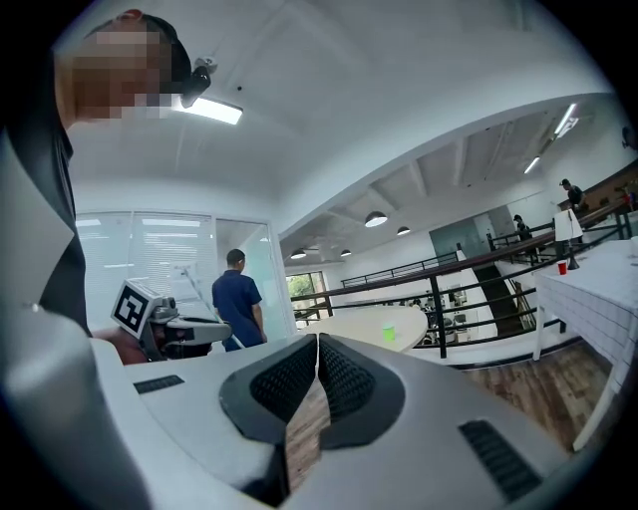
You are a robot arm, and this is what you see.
ok so the cup at x=390, y=335 and the spot at x=187, y=179, which one is further away from the camera in this shot
Answer: The spot at x=187, y=179.
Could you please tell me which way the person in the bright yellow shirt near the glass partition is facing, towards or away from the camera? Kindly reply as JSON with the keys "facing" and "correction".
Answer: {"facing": "away from the camera", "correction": "The person near the glass partition is wearing a dark blue shirt, not a bright yellow one."}
Estimate the true distance between the cup at x=390, y=335 and the spot at x=347, y=210. (in centimeters) No need to be exact.
Answer: 538 centimeters.
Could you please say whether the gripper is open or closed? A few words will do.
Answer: Closed, or very nearly so.
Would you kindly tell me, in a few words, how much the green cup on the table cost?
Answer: Sorry, the photo can't show that.
